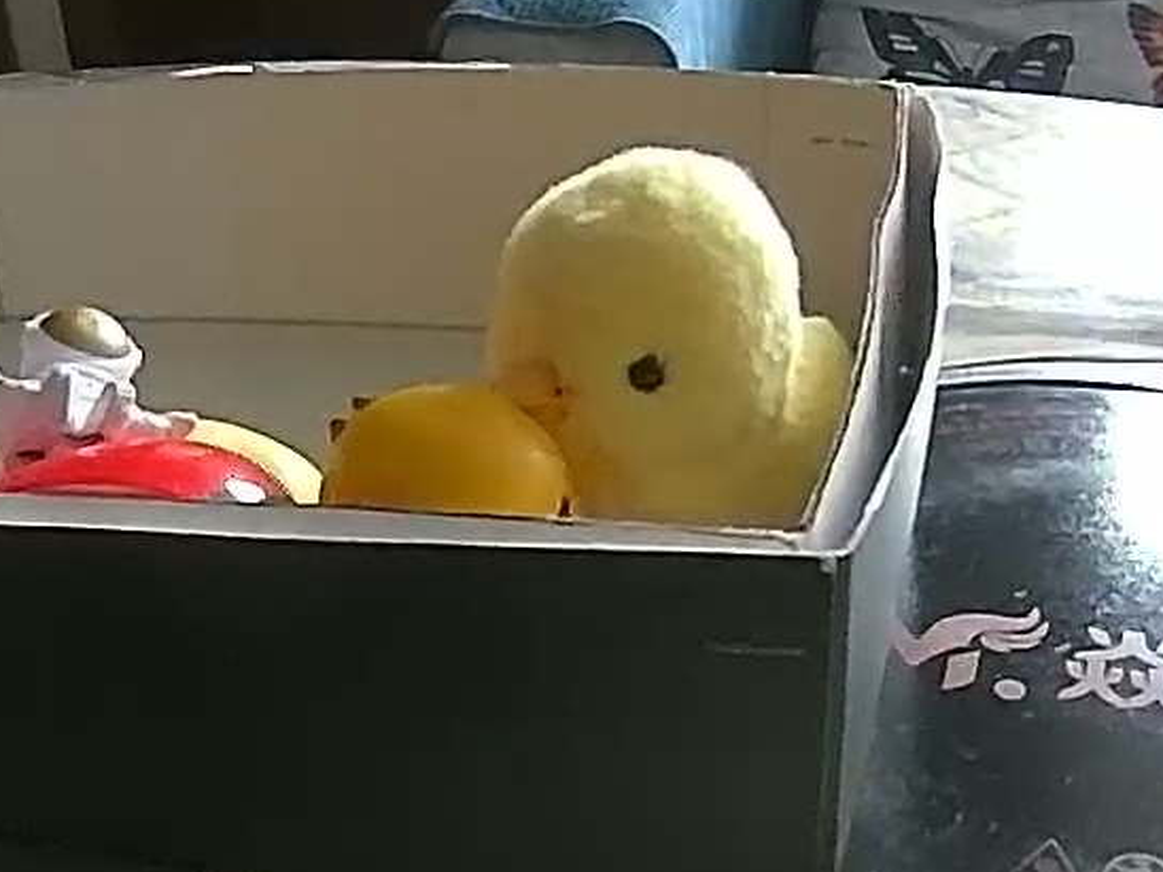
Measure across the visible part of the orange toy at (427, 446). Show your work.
True size ≈ 3.0 cm
Edges: (333, 441), (564, 454)
Apparent size = √((564 − 333)² + (454 − 441)²) = 231 px
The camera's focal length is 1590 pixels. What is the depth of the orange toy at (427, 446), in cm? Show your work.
Distance = focal length × true size / apparent size = 1590 × 3.0 / 231 = 20.6 cm
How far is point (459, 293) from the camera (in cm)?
37.3
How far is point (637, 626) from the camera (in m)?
0.186
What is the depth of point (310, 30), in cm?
229.2
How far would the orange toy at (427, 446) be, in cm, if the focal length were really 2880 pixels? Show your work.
Distance = focal length × true size / apparent size = 2880 × 3.0 / 231 = 37.4 cm
